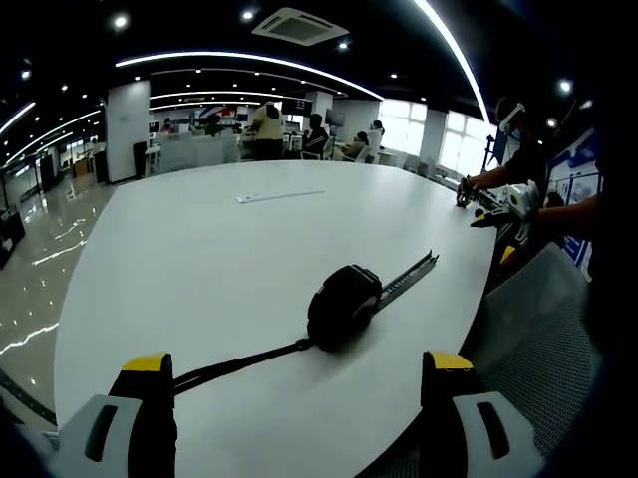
- Can you measure the spot at pixel (310, 373) to the case located at (343, 304)?
- I'd say 3.2 inches.
- Distance from the spot at pixel (332, 89) to the spot at pixel (211, 272)?
- ~284.5 inches
- Which is the far one, the spot at pixel (337, 245) or the case located at (343, 304)?
- I think the spot at pixel (337, 245).
- Relative to the camera, is the spot at pixel (211, 272) nearer than the spot at pixel (332, 89)? (Y/N)
- Y
